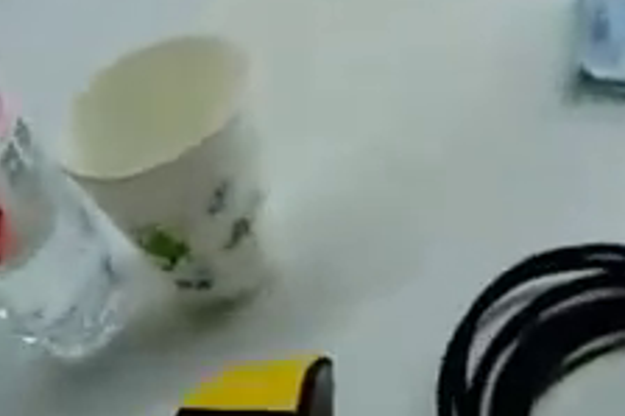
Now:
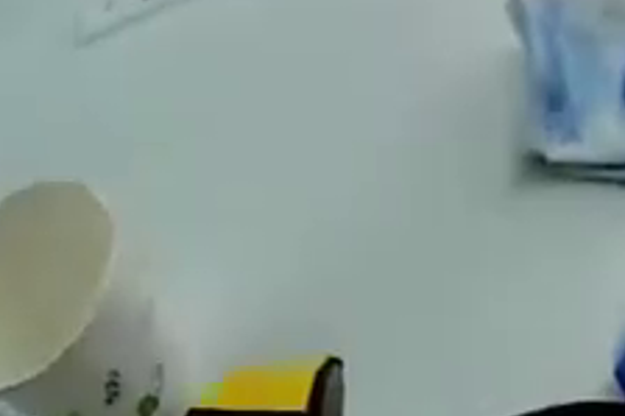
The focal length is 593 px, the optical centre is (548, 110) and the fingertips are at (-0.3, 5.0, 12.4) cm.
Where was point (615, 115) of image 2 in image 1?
out of view
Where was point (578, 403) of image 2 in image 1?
[609, 246]
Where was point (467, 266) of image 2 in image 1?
[519, 156]
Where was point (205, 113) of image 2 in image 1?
[287, 37]
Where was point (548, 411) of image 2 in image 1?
[582, 252]
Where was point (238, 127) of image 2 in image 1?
[319, 48]
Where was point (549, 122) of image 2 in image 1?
[594, 49]
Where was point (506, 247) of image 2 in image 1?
[553, 143]
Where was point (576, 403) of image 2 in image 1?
[607, 246]
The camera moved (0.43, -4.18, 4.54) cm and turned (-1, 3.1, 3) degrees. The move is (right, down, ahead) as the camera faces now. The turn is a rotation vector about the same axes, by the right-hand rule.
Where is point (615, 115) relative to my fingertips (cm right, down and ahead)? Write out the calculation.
Same point in image 1: out of view, so can't triangulate
Depth by eye ≈ 26.3 cm
Right of the camera = (x - centre x) * depth / focal length = (615 - 548) * 26.3 / 593 = 3.0 cm
Down from the camera = (y - centre y) * depth / focal length = (115 - 110) * 26.3 / 593 = 0.2 cm
From the fingertips = (right, down, depth) - fingertips = (3.0, 0.2, 26.3) - (-0.3, 5.0, 12.4) = (3.3, -4.8, 13.9) cm
Between the fingers? no
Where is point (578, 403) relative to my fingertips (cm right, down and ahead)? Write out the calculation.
Same point in image 1: (609, 246)
Lens distortion: too large to triangulate
Depth by eye ≈ 16.5 cm
Right of the camera ≈ 0.9 cm
Down from the camera ≈ 8.9 cm
From the fingertips = (right, down, depth) - fingertips = (0.9, 8.9, 16.5) - (-0.3, 5.0, 12.4) = (1.2, 3.9, 4.1) cm
Between the fingers? no
